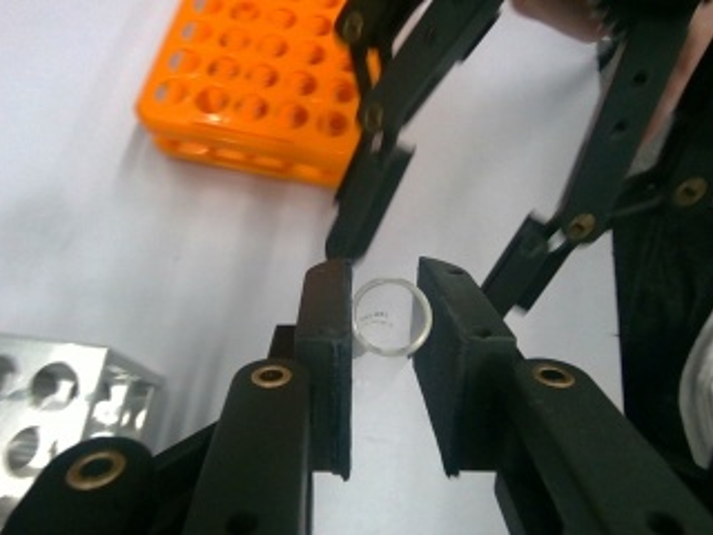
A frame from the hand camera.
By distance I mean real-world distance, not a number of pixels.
[request] distance from pixel (x=437, y=25) to pixel (x=110, y=295)? Answer in a sentence.
[reply] Measured point to point, pixel (x=437, y=25) and pixel (x=110, y=295) are 228 mm apart.
[request] Give me the depth of pixel (x=435, y=326). Answer in a sentence.
[reply] Pixel (x=435, y=326) appears at a camera distance of 94 mm.
[request] Report the depth value at pixel (x=669, y=364). Answer in a sentence.
[reply] The range from the camera to pixel (x=669, y=364) is 393 mm.
[request] Depth reading at pixel (x=437, y=25)? Answer in a sentence.
[reply] The range from the camera to pixel (x=437, y=25) is 115 mm.
[request] depth from camera for pixel (x=110, y=295)
Answer in a sentence.
[reply] From the viewpoint of this photo, pixel (x=110, y=295) is 264 mm away.
[request] What's the camera's distance to pixel (x=513, y=59)? Answer in a sentence.
[reply] From the look of it, pixel (x=513, y=59) is 351 mm from the camera.
[request] Estimate the distance between the camera and pixel (x=168, y=333). Answer in a sentence.
[reply] From the lens, pixel (x=168, y=333) is about 260 mm away.
